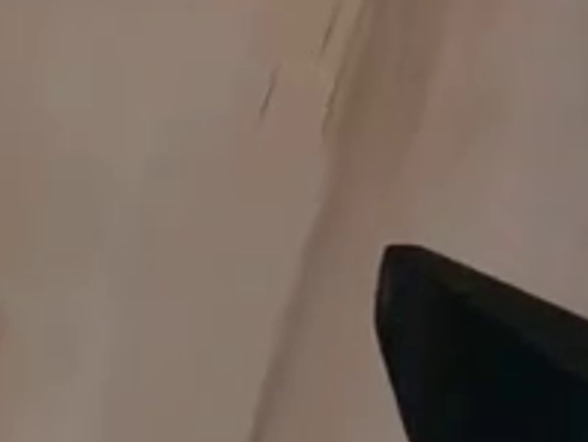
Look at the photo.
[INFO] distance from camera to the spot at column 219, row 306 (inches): 10
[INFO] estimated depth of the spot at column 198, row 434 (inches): 10
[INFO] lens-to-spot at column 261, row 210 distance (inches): 10
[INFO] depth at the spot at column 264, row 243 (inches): 10
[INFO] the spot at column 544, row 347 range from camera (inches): 3
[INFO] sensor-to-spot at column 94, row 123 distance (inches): 9
